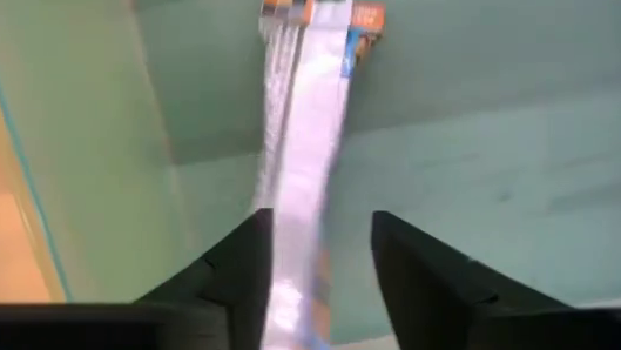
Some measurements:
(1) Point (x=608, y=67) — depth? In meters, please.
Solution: About 0.143 meters from the camera.
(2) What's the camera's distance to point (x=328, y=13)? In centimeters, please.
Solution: About 12.5 centimeters.
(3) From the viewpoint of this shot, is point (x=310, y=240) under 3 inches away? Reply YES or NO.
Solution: NO
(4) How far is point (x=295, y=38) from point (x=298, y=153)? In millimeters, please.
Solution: Just about 39 millimeters.
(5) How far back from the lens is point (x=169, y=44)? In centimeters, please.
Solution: I'd say 13.8 centimeters.
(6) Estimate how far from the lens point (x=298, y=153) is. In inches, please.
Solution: Its depth is about 4.9 inches.
